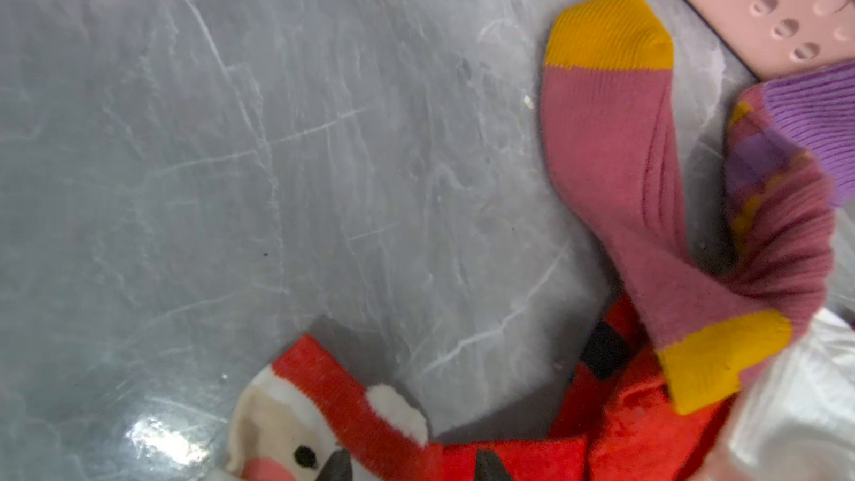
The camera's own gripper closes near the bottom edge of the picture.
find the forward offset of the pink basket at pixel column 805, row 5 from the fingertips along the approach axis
The pink basket: 12.6 cm.
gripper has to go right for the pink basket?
yes
